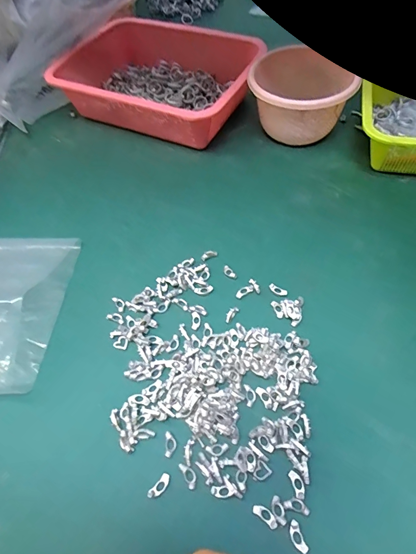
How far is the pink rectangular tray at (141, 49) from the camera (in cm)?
59.9
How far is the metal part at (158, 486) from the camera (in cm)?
31.2
